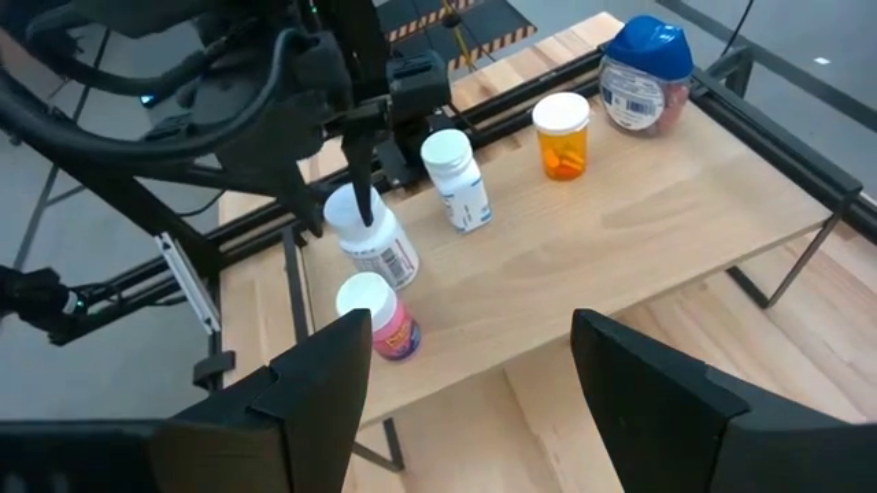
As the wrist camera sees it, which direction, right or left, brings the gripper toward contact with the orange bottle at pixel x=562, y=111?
Right
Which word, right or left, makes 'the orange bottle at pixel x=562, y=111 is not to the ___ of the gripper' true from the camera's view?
Left
